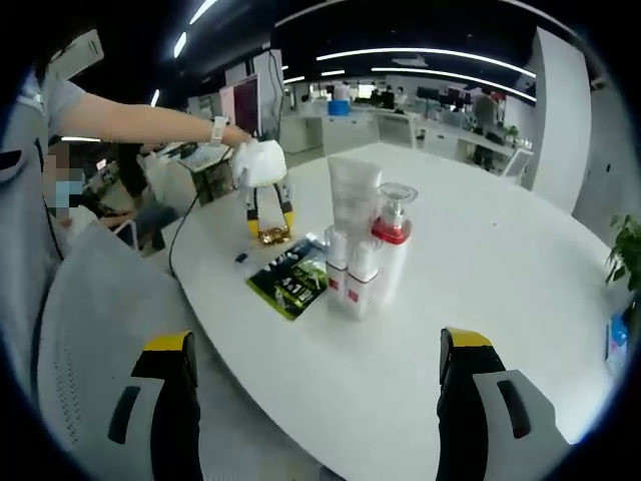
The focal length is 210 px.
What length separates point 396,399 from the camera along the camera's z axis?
0.17 meters

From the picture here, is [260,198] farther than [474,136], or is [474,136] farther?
[474,136]

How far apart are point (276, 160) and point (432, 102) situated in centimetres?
482.7

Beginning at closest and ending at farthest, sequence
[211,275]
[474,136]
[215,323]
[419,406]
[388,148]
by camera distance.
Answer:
1. [419,406]
2. [215,323]
3. [211,275]
4. [388,148]
5. [474,136]

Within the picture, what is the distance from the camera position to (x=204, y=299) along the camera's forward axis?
0.994 ft

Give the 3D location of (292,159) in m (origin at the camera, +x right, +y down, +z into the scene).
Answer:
(-0.381, -1.302, 3.195)

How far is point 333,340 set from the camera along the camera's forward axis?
0.24 meters

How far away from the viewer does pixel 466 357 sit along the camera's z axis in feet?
0.20

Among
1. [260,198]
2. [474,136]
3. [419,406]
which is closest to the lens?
[419,406]

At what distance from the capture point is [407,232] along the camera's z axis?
0.661 ft

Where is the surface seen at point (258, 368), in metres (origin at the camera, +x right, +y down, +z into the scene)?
(-0.069, 0.151, 0.215)

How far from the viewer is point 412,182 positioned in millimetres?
619

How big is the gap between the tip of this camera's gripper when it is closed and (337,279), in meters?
0.11

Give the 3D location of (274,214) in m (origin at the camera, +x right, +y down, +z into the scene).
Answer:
(-0.100, -0.064, 0.500)

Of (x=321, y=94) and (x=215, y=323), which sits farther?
(x=321, y=94)

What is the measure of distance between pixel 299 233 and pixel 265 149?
0.19 metres

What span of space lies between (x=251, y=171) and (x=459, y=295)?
0.37 meters

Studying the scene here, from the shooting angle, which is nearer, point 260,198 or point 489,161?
point 260,198

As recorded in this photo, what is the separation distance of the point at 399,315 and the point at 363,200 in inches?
6.40

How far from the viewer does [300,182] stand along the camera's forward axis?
646 mm

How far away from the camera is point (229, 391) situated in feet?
0.65

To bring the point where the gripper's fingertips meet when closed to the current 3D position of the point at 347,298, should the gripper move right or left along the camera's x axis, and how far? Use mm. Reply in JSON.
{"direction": "right", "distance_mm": 24}

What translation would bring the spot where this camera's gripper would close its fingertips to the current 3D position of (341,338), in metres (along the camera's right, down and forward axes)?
(0.018, 0.064, 0.116)

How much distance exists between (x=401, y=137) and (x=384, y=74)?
132.90 inches

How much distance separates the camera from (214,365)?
0.23m

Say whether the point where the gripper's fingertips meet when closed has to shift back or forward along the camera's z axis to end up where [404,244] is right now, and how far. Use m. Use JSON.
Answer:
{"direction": "forward", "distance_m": 0.075}

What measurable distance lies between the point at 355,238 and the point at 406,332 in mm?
144
